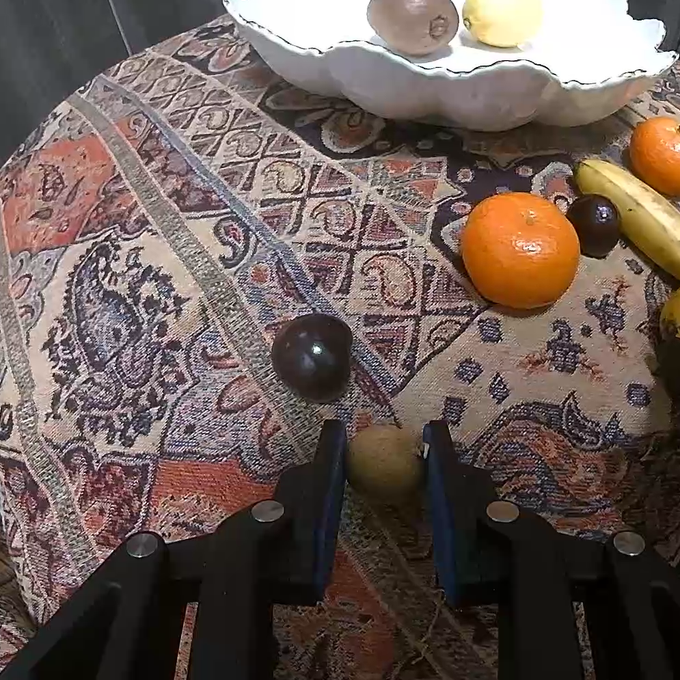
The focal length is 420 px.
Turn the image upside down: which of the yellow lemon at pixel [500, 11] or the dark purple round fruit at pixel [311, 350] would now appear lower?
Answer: The yellow lemon.
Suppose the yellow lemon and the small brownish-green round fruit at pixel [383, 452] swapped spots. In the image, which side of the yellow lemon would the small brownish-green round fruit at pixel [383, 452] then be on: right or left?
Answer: Right.
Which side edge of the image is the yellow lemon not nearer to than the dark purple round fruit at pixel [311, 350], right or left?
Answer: Left.
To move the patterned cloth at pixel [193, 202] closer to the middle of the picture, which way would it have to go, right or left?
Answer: Right.
